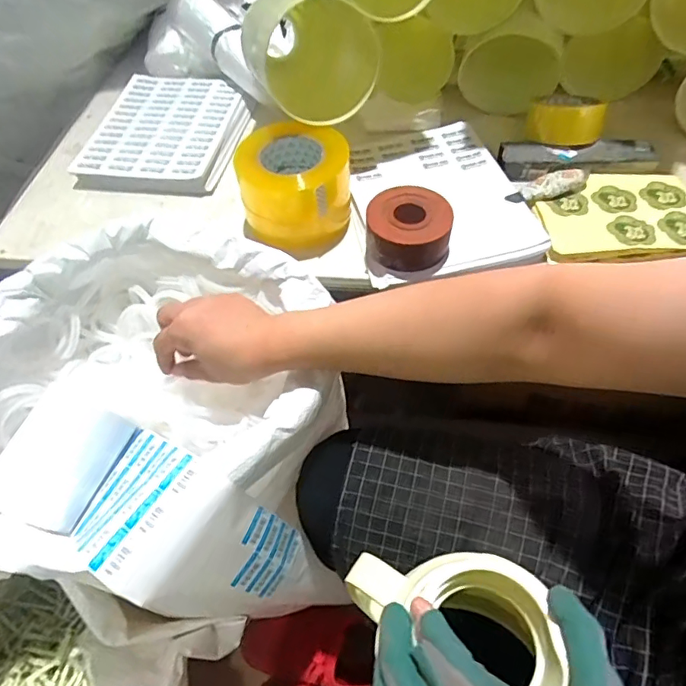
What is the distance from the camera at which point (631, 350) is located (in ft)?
0.958

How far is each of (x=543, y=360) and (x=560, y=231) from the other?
302 mm

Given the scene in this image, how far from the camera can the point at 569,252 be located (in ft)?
1.918

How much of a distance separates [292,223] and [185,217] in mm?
188

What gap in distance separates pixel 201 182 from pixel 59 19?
41.6 centimetres

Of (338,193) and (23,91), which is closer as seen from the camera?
(338,193)

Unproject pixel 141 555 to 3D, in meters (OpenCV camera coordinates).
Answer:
(-0.153, 0.162, 0.379)

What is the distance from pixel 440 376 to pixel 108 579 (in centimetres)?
29.6

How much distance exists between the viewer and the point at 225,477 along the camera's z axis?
0.406 meters

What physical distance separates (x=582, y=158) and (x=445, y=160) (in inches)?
7.10

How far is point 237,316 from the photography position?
17.79 inches

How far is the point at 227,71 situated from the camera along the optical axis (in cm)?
83.2

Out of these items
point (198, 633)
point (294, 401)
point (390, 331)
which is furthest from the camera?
point (198, 633)

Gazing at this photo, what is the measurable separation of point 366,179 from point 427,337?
377 mm

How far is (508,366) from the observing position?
0.375 meters

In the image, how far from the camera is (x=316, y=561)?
540 millimetres

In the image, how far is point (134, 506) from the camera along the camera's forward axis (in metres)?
0.398

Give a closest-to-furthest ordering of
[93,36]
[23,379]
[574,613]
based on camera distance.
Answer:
[574,613] → [23,379] → [93,36]

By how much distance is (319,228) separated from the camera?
60.7 centimetres

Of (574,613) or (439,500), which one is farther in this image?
(439,500)

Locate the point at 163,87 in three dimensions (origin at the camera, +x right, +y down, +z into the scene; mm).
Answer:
(-304, -433, 844)

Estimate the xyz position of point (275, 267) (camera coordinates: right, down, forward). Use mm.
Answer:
(-71, -80, 525)

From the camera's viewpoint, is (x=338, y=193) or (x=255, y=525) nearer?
(x=255, y=525)
